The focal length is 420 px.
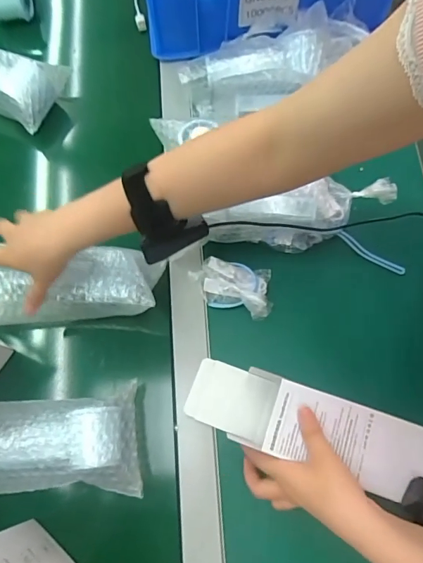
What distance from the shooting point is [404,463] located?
1.218 ft

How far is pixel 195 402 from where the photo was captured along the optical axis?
18.22 inches

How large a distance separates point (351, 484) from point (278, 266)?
25.8cm

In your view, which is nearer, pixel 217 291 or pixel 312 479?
pixel 312 479

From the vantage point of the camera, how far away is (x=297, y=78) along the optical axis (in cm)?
50.1

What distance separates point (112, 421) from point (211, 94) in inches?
16.72

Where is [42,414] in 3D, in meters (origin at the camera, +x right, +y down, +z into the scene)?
(-0.168, 0.133, 0.413)

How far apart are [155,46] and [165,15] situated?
49 mm

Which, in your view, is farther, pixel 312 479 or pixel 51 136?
pixel 51 136

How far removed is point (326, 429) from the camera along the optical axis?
1.275ft

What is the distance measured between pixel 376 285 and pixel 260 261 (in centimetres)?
14.2

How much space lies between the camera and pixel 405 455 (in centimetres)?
37.5

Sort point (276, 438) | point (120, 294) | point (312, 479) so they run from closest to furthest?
1. point (312, 479)
2. point (276, 438)
3. point (120, 294)

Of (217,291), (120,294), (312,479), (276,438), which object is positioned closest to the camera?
(312,479)

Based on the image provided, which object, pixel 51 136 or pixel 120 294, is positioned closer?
pixel 120 294

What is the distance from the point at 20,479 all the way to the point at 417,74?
1.480 feet

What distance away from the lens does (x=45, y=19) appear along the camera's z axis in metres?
0.721

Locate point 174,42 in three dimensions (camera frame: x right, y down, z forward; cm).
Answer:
(-5.1, -32.8, 59.5)

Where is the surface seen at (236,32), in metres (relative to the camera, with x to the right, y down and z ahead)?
(0.035, -0.340, 0.594)

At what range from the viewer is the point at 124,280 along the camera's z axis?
452 mm

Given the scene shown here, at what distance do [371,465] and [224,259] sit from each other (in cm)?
26.9

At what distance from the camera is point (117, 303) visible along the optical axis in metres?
0.456

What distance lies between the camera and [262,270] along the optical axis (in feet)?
1.683
